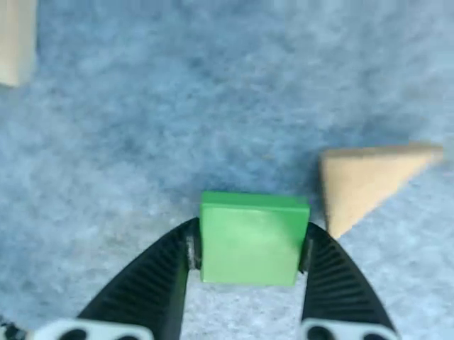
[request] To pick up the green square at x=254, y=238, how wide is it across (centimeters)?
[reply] 3.5cm
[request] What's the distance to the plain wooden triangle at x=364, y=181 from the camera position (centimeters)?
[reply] 10.9cm
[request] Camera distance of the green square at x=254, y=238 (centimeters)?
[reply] 11.0cm
